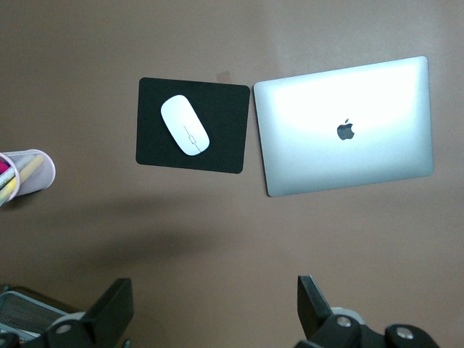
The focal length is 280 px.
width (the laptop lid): 21 centimeters
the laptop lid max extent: 30 centimeters
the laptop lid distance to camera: 50 centimeters
